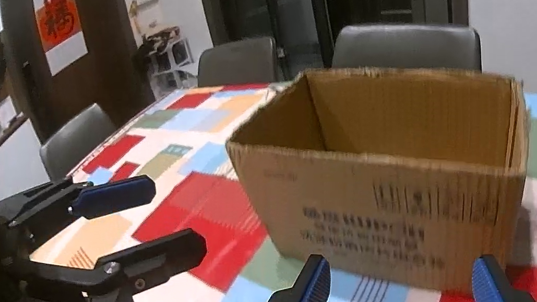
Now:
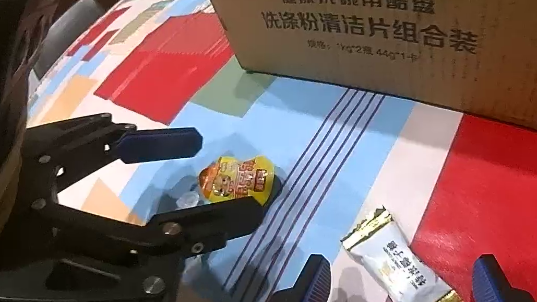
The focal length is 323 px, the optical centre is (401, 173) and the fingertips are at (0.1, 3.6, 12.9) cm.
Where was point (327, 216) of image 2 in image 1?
out of view
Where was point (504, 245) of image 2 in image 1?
out of view
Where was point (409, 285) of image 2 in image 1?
out of view
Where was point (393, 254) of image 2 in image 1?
out of view
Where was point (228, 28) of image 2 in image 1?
[270, 228]
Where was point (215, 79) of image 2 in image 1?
[256, 258]
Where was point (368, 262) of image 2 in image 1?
out of view
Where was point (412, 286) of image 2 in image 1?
out of view
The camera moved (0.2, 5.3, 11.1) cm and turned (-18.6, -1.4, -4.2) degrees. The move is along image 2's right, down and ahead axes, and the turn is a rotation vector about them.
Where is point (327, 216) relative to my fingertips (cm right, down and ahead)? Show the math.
Match in image 1: out of view, so can't triangulate
Depth by eye ≈ 15.9 cm
Right of the camera = (x - centre x) × depth / focal length = (327 - 401) × 15.9 / 323 = -3.6 cm
Down from the camera = (y - centre y) × depth / focal length = (216 - 173) × 15.9 / 323 = 2.1 cm
Offset = (right, down, depth) - fingertips = (-3.6, 2.1, 15.9) - (0.1, 3.6, 12.9) = (-3.7, -1.5, 3.0) cm
If I closed now, would that point be between the fingertips? no
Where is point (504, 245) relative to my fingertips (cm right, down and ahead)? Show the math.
Match in image 1: out of view, so can't triangulate
Depth by eye ≈ 14.4 cm
Right of the camera ≈ 4.9 cm
Down from the camera ≈ 3.4 cm
Offset = (right, down, depth) - fingertips = (4.9, 3.4, 14.4) - (0.1, 3.6, 12.9) = (4.8, -0.2, 1.5) cm
If I closed now, would that point be between the fingertips? maybe
